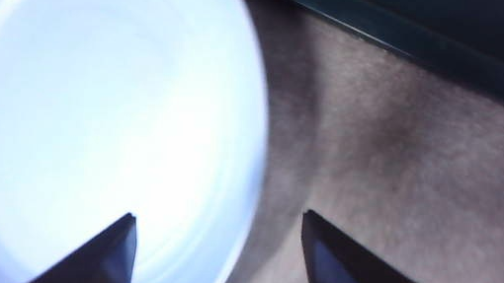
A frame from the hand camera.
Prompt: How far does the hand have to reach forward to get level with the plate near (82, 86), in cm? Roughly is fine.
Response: Along the tool axis, the plate near (82, 86) sits beyond the tool tip by 10 cm.

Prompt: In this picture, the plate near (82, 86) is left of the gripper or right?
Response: Relative to my fingers, the plate near (82, 86) is on my left.

